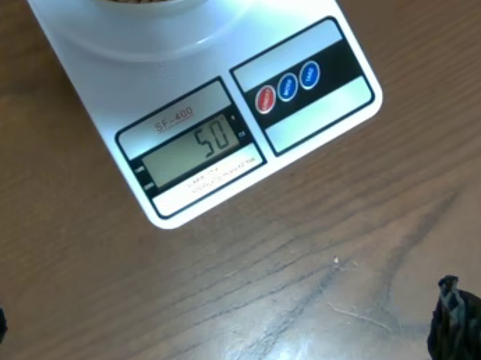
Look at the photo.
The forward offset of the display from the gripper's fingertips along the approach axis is 15.9 cm.
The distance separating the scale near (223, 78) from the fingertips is 17.3 cm.
